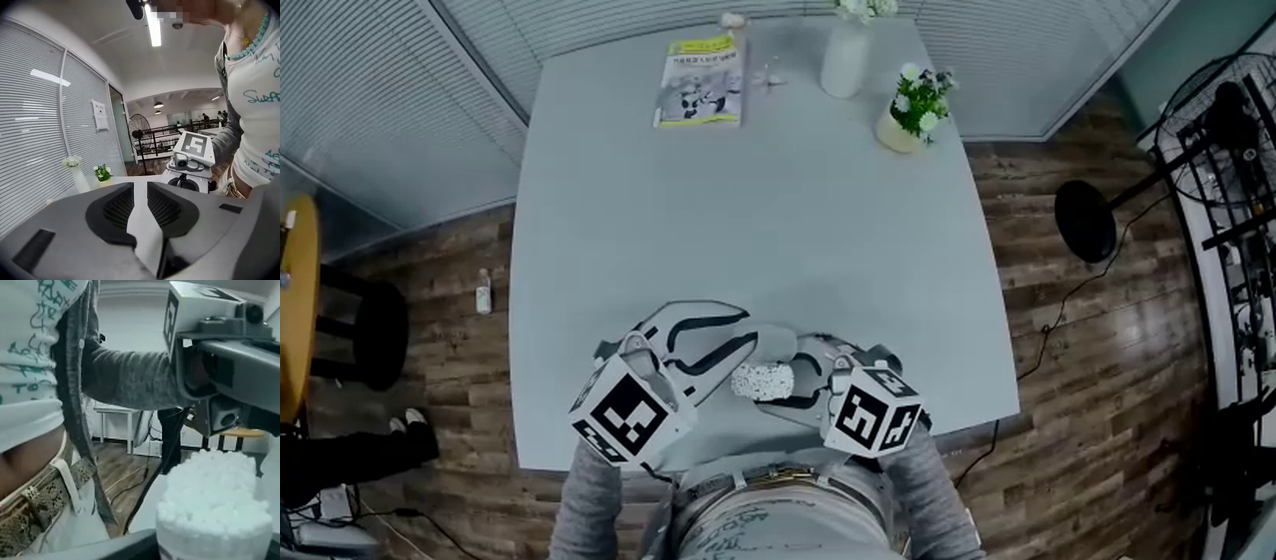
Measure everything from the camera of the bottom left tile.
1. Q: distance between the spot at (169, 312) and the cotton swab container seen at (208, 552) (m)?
0.193 meters
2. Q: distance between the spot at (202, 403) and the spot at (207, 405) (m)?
0.009 meters
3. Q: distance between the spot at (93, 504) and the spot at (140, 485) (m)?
1.961 meters
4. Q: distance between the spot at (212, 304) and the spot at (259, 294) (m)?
3.667 meters
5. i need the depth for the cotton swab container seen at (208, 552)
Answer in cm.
The depth is 4.7 centimeters.
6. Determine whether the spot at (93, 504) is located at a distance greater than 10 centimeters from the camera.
Yes
